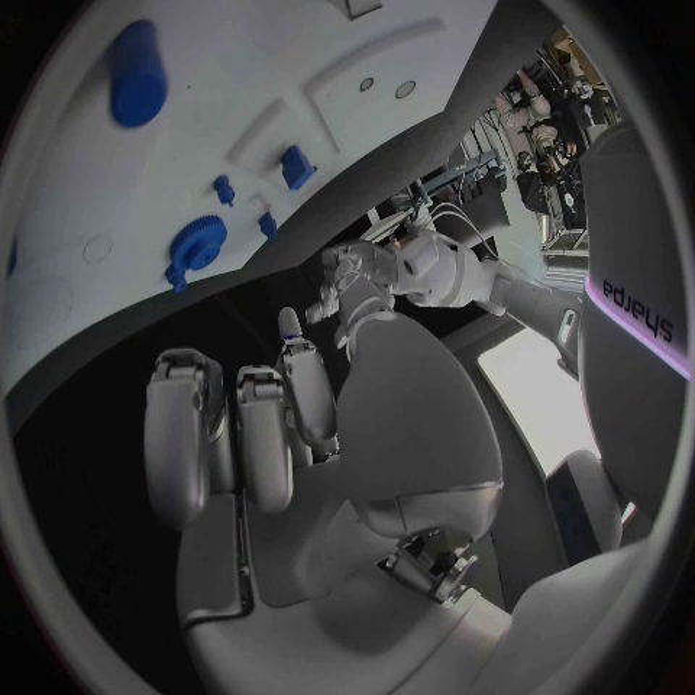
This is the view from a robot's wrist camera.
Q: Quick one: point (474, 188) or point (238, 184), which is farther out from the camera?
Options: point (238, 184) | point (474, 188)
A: point (474, 188)
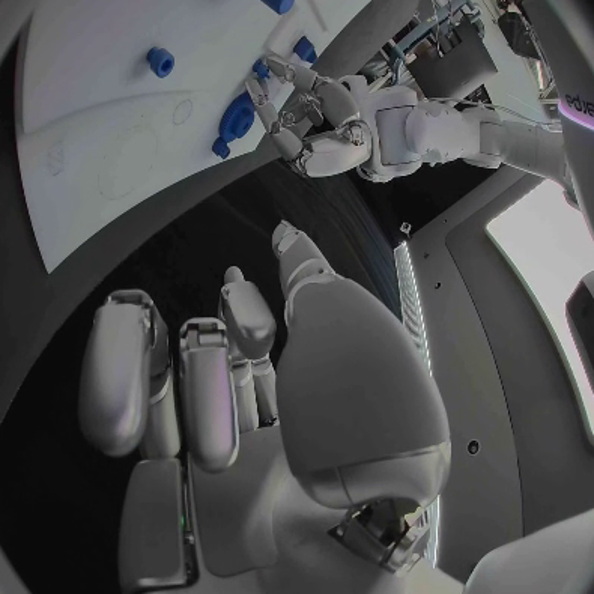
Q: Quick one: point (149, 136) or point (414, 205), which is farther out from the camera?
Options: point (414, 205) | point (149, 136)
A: point (414, 205)
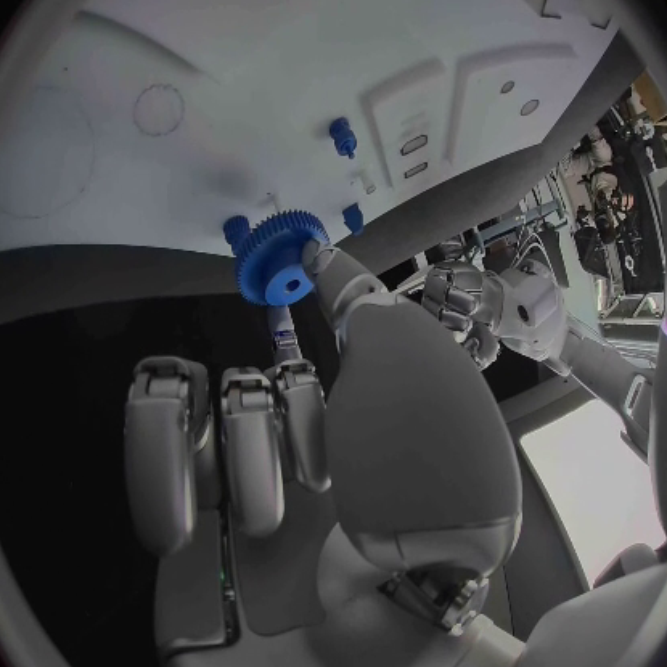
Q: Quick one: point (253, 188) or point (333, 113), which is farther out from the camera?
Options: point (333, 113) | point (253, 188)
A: point (253, 188)
